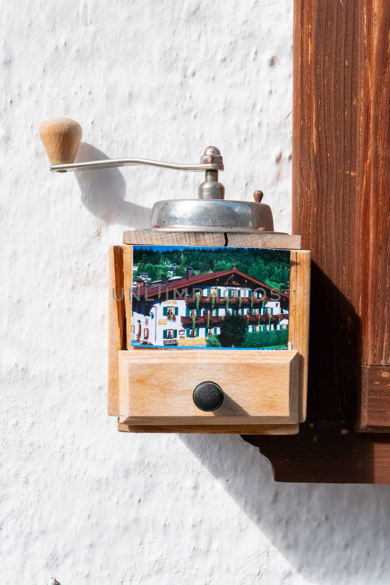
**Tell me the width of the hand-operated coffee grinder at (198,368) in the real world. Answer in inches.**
5 in

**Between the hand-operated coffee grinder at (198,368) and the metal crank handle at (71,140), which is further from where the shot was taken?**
the metal crank handle

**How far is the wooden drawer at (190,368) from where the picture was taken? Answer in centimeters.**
52 cm

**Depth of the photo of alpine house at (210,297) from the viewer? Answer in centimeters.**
53 cm

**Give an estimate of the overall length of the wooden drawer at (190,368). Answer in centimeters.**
11 cm

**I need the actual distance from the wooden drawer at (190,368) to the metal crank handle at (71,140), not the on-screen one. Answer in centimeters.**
20 cm

